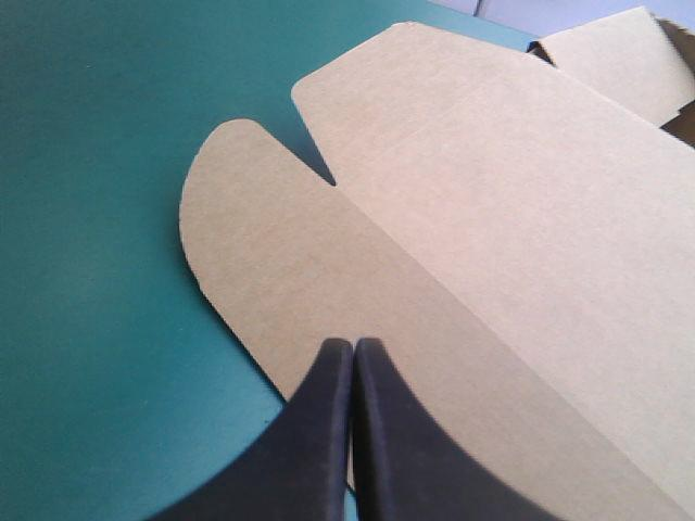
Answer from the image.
Question: Say the depth of point (50,72).
[A] 76.9 cm
[B] 44.4 cm
Answer: [B]

Question: Which sits in front relative to the camera, point (102,207) or point (93,428)?
[A] point (93,428)
[B] point (102,207)
Answer: [A]

Question: So how far away from us is point (350,352) in this picture?
[A] 15.7 cm
[B] 7.6 cm
[C] 10.9 cm
Answer: [C]

Question: What is the distance between the camera and point (254,464)?
[A] 1.7 cm
[B] 4.4 cm
[C] 7.2 cm
[D] 2.8 cm
Answer: [C]

Question: For point (144,237) and point (212,448), which is farther from the camera?
[A] point (212,448)
[B] point (144,237)
Answer: [B]

Question: What distance separates point (144,237) from point (350,352)?
[A] 18.3 cm
[B] 26.3 cm
[C] 12.7 cm
Answer: [B]

